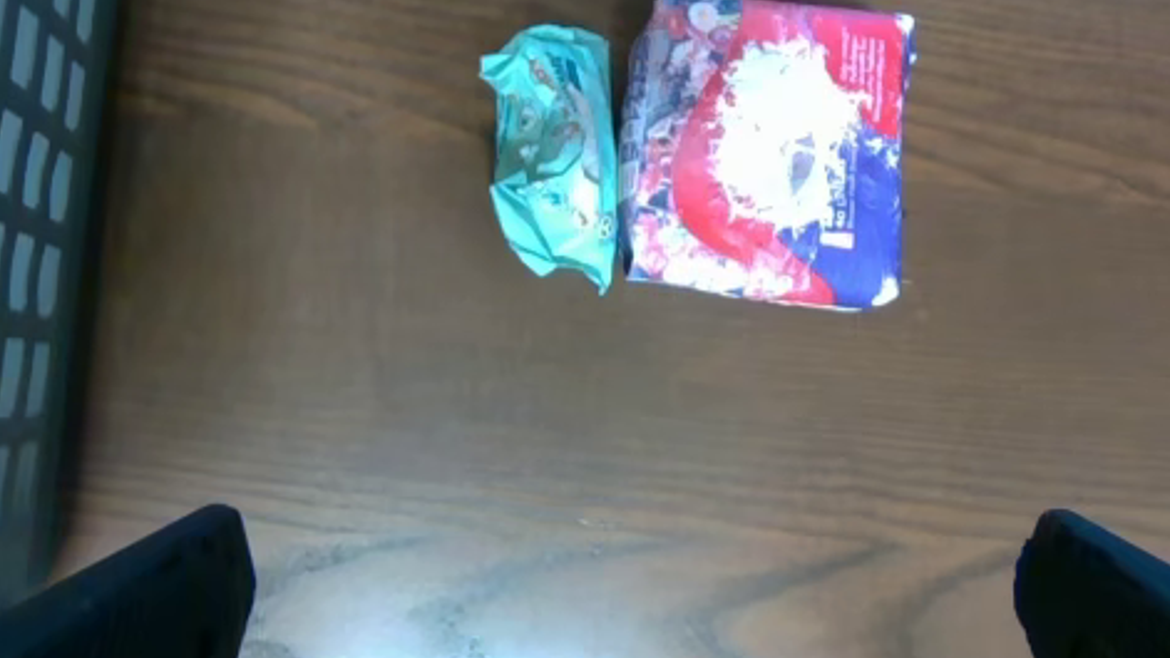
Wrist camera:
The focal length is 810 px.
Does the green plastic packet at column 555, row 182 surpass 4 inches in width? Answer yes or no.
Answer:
No
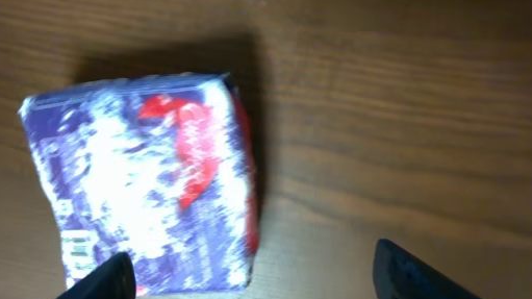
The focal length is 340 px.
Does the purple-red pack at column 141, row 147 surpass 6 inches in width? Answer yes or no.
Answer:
No
